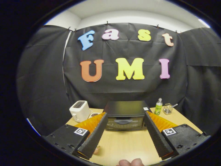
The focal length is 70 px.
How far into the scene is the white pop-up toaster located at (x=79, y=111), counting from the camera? In camera coordinates, the white pop-up toaster located at (x=79, y=111) has a depth of 53.7 cm.
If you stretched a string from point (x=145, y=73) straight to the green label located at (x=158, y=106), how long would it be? The segment joining point (x=145, y=73) and the green label located at (x=158, y=106) has a length of 47.7 cm.
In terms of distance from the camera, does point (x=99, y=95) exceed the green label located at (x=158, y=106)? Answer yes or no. Yes
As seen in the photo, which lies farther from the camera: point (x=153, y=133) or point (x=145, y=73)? Of point (x=153, y=133) and point (x=145, y=73), the one farther from the camera is point (x=145, y=73).
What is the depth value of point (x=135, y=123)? From the lens, point (x=135, y=123) is about 40.2 cm away.
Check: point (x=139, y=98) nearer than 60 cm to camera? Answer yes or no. No
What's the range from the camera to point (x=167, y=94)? Along the camera's viewing axis, point (x=167, y=94) is 78.5 cm out.
